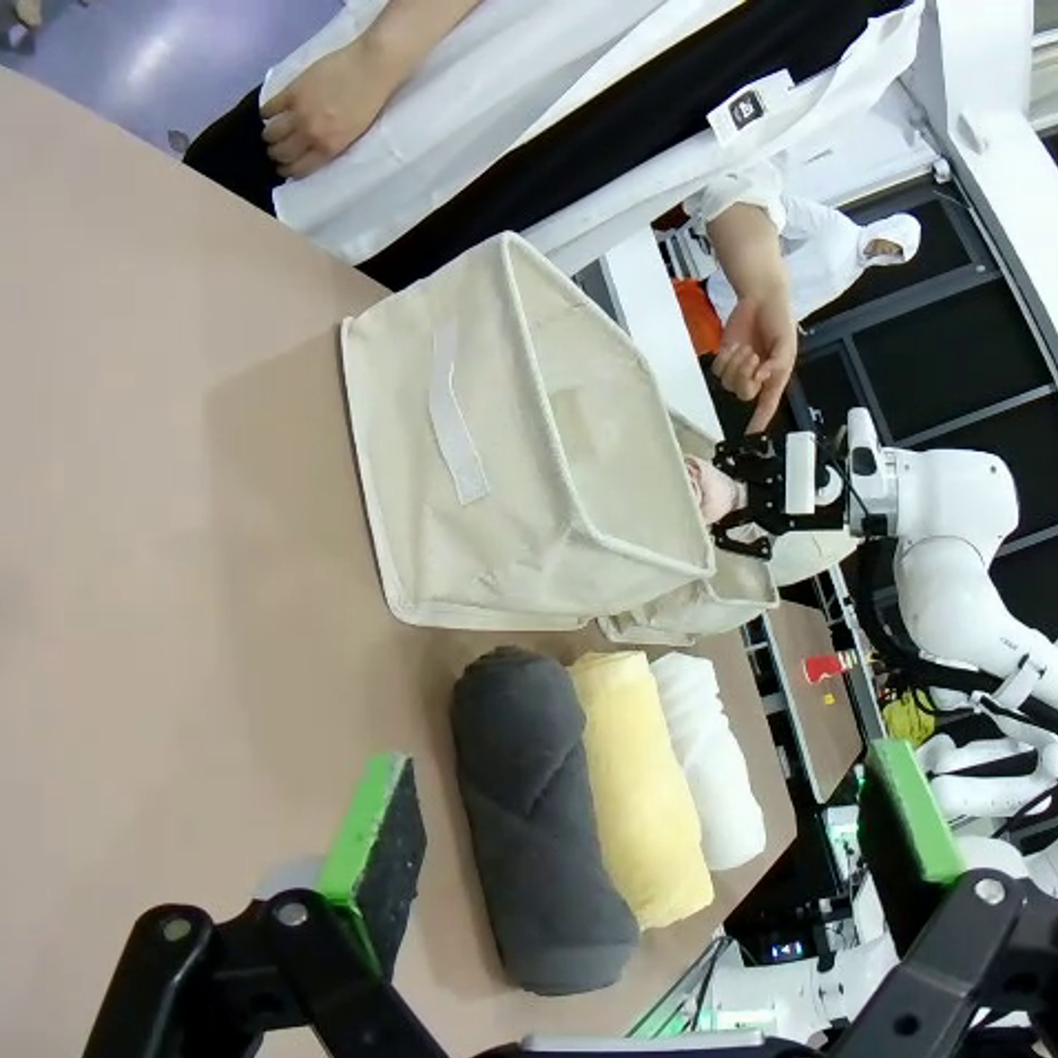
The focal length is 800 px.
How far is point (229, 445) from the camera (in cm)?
38.3
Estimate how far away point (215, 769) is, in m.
0.306
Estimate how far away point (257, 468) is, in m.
0.399
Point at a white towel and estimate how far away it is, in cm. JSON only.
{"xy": [713, 760], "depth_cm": 73.1}
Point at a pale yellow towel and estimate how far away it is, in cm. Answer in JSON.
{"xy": [636, 786], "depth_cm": 57.5}
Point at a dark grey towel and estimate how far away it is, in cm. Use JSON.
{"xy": [534, 824], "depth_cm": 42.9}
